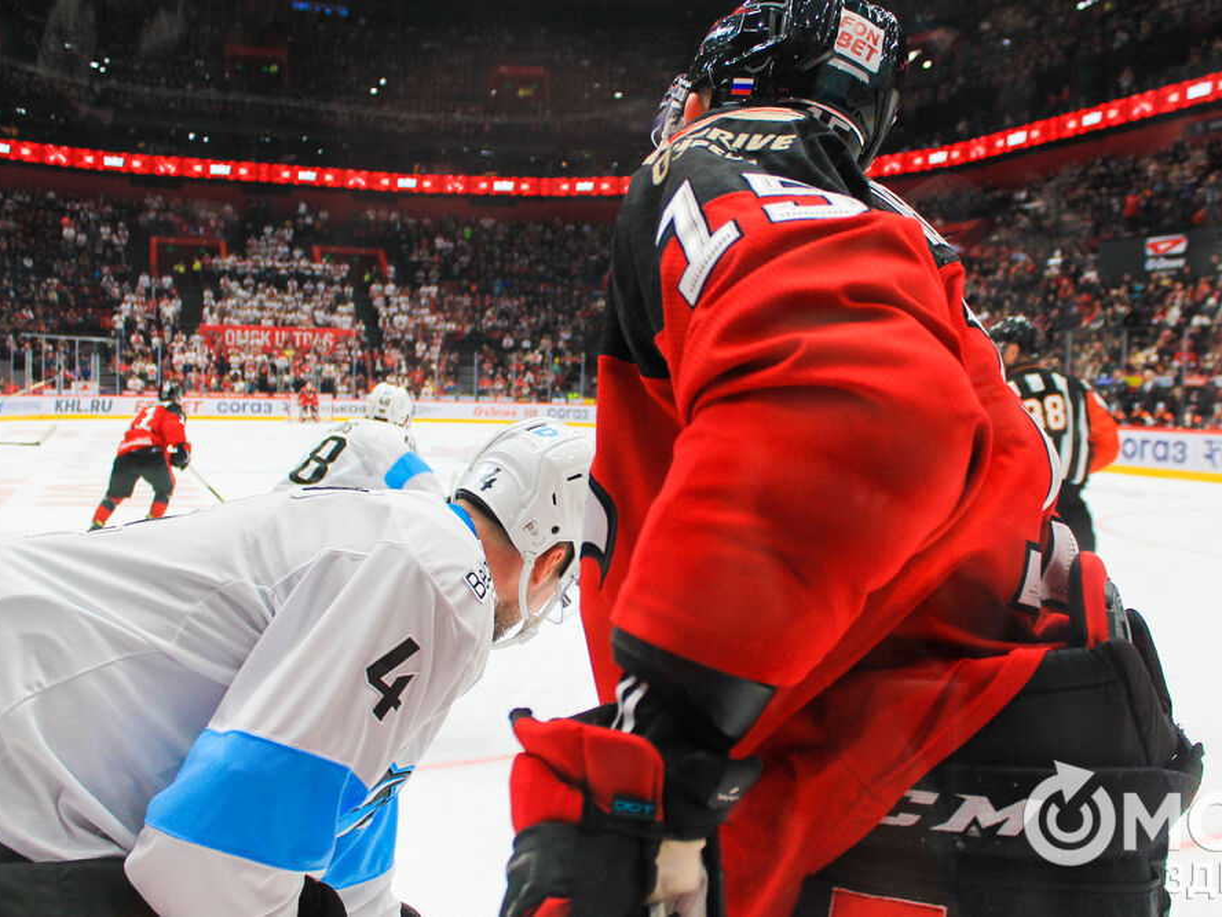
Going straight from the red hockey glove @ <581, 819> to point <915, 354> covers 0.79 metres.
Going straight from point <1052, 701> to point <10, 649> covers 1.91 metres.
From the viewpoint of this photo, the red hockey glove is 1.55 metres away.
From the viewpoint of this photo, point <128, 552> is 2.31 metres away.
